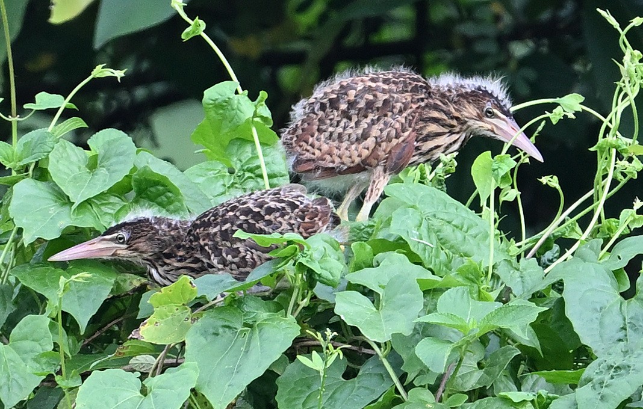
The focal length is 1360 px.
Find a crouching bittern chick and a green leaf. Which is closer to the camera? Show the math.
Crouching bittern chick: at (208, 236), depth ≈ 89.8 cm
Green leaf: at (447, 222), depth ≈ 79.5 cm
Comparison: 79.5 < 89.8
Answer: green leaf
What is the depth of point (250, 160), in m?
0.962
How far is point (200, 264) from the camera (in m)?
0.917
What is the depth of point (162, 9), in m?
1.091
